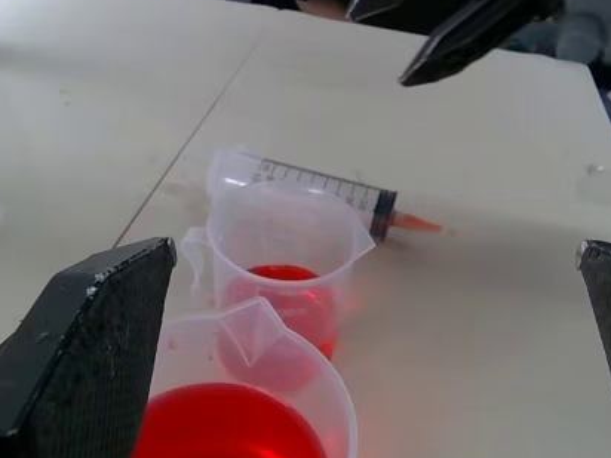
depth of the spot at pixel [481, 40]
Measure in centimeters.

Looks like 28.3 cm.

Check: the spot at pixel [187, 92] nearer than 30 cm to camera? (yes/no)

no

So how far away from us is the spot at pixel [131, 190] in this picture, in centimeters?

Estimated at 42.7 cm.

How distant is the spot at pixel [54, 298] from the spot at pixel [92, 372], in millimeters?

The distance is about 10 mm.

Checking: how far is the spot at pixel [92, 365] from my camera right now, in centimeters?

7.0 cm from the camera.

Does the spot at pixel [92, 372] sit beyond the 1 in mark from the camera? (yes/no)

yes

